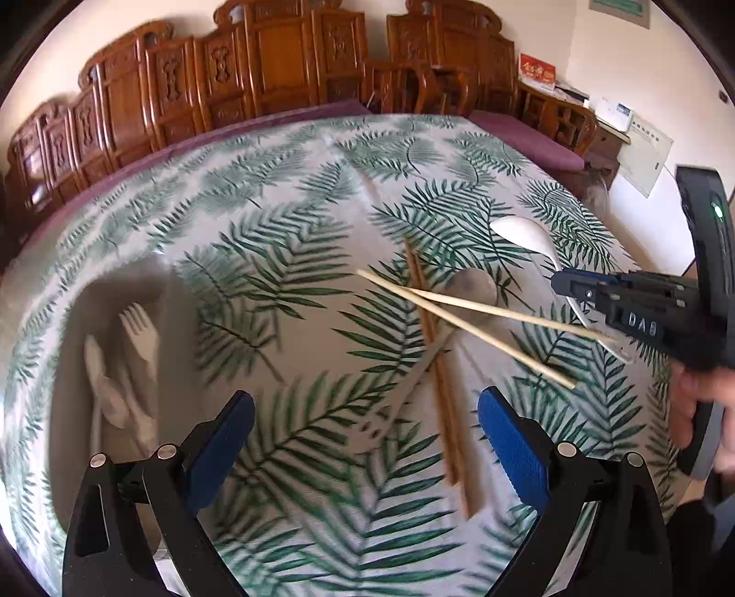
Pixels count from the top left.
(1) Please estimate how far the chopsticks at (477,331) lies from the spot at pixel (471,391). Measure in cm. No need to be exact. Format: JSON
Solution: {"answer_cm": 5}
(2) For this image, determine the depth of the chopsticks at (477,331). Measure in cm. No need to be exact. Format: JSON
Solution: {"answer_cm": 19}
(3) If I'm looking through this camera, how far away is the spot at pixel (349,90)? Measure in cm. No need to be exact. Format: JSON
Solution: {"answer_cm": 90}
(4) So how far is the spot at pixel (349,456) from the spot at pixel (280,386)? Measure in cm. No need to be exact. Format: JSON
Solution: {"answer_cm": 6}
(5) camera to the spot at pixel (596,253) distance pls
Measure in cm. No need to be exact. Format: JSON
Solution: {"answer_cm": 27}
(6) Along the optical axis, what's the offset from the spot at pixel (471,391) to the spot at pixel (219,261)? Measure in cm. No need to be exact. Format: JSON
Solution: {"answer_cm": 7}
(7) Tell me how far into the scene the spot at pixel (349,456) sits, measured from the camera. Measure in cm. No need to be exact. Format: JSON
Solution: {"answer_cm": 15}
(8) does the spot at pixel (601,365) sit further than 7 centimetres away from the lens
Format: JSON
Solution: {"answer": true}
